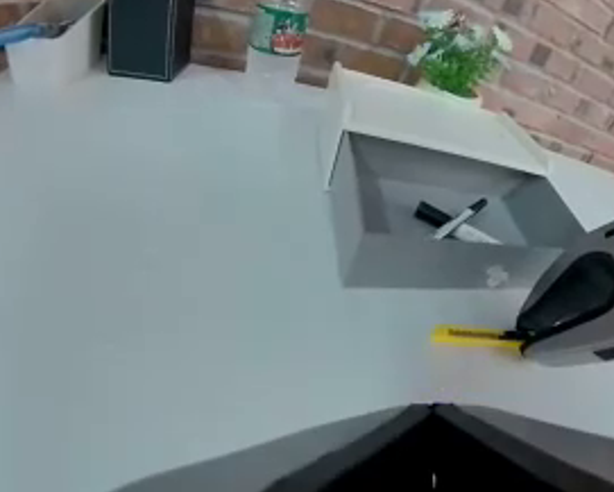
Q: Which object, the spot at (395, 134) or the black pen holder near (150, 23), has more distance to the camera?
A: the black pen holder near (150, 23)
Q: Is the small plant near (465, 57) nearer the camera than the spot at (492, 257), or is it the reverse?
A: the spot at (492, 257)
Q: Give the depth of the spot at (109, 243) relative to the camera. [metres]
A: approximately 0.245 m
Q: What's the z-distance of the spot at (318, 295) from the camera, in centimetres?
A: approximately 24.1 cm
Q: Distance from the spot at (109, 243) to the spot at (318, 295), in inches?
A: approximately 6.0 in
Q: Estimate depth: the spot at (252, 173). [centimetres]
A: approximately 32.9 cm
